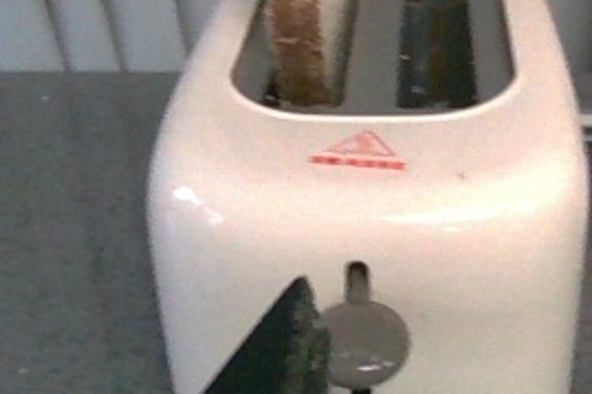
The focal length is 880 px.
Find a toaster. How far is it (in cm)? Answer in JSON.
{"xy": [423, 197], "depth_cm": 22.0}
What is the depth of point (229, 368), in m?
0.082
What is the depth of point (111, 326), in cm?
40.3
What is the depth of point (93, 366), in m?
0.382
